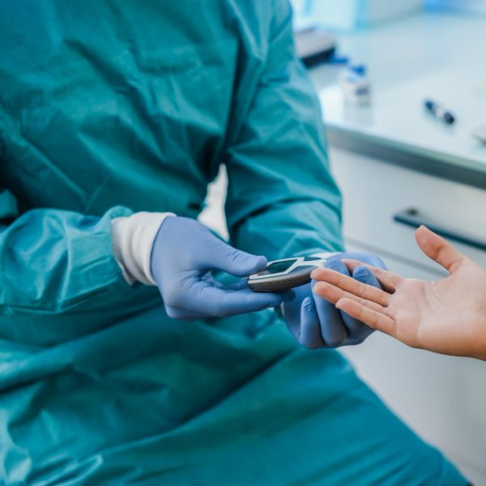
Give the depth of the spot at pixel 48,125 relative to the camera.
116.5 centimeters
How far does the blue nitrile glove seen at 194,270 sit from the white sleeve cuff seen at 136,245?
6.3 centimeters
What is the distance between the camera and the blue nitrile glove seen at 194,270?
112.1 centimeters
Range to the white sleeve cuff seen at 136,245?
113.7 centimeters
